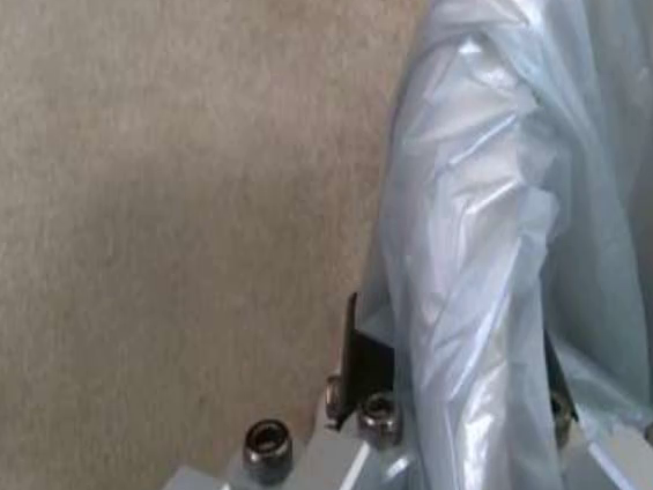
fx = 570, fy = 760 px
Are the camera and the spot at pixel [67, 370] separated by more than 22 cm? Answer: Yep
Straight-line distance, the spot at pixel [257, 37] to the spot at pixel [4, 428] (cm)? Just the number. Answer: 23.4
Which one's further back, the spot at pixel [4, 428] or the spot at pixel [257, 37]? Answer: spot at pixel [257, 37]
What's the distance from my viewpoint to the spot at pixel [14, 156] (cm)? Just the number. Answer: 33.9
